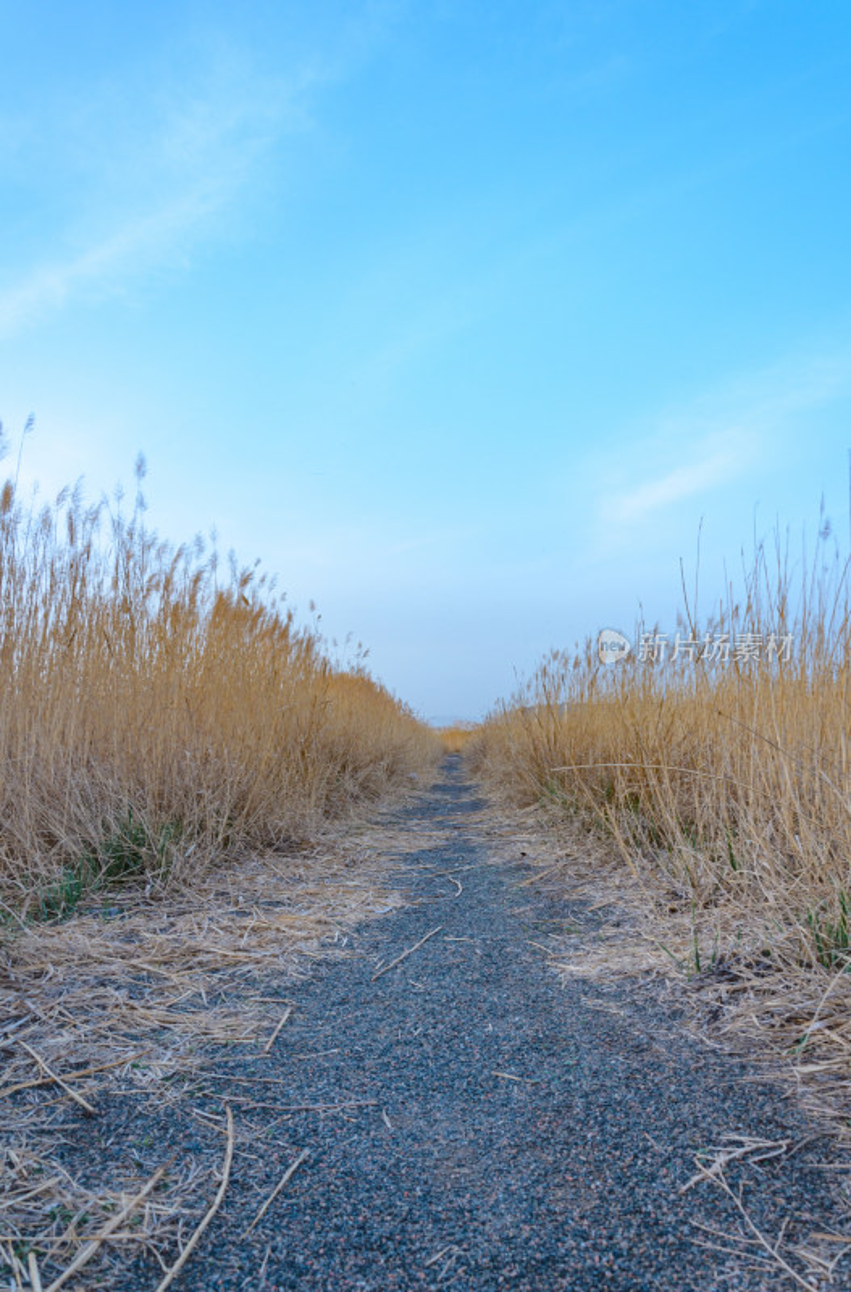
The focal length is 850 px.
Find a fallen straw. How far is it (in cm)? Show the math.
Pixel: (276, 1189)
Opposite edges: (244, 1237), (307, 1149)
Apparent size = √((307 - 244)² + (1237 - 1149)²) = 108 px
Real size ≈ 23.0 cm
Distance = focal length · real size / apparent size = 850 · 23.0 / 108 = 181.0 cm
